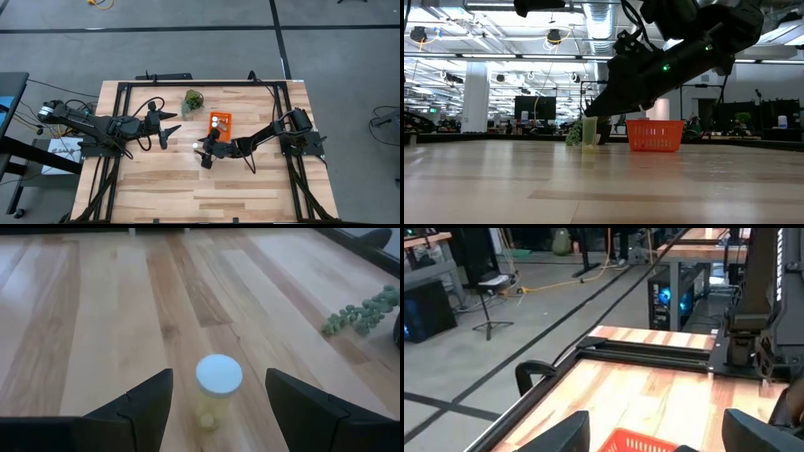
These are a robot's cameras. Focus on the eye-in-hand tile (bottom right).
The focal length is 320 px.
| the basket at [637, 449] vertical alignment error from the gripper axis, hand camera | Down: 8.3 inches. |
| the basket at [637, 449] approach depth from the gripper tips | 11.7 inches. |
